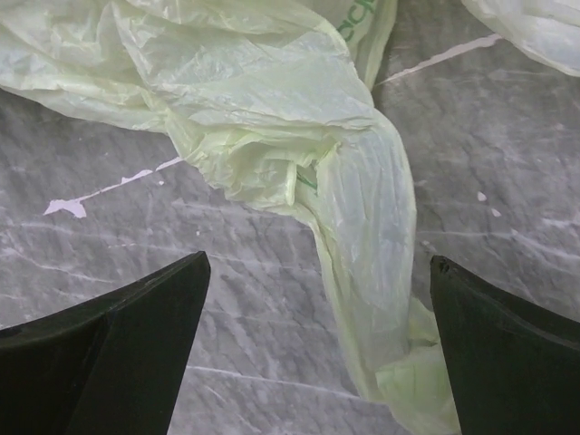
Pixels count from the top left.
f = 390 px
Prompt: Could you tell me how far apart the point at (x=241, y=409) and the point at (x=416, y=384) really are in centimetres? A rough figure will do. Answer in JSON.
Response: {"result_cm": 14}

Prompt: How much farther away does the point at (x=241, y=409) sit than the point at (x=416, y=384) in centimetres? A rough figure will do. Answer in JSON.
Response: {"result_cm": 10}

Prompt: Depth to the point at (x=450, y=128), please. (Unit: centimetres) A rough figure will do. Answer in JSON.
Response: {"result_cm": 18}

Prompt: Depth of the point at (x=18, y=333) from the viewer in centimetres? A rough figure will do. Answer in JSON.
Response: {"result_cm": 9}

